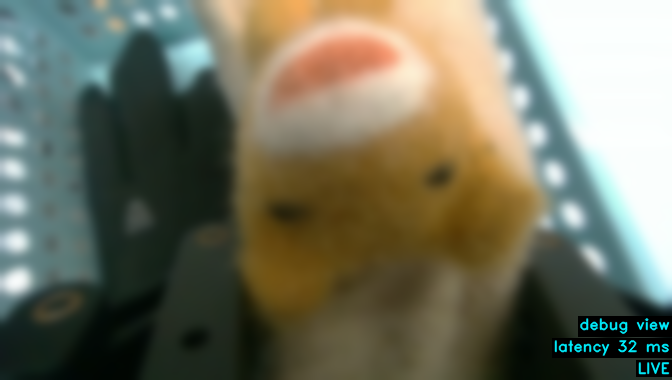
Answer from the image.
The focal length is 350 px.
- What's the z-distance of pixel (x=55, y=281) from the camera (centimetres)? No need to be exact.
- About 14 centimetres.
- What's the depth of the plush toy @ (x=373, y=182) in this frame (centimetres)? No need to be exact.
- About 6 centimetres.
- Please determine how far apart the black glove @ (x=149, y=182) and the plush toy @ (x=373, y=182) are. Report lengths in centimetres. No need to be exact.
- About 13 centimetres.
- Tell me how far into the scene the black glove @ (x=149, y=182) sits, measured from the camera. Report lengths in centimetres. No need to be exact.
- About 15 centimetres.
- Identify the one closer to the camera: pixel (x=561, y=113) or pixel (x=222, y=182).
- Pixel (x=561, y=113).
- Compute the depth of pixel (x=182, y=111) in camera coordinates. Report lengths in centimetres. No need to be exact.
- About 17 centimetres.
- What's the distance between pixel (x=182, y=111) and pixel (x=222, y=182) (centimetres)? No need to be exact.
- About 5 centimetres.
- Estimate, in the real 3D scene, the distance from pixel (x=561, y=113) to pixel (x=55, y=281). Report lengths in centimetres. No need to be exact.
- About 20 centimetres.
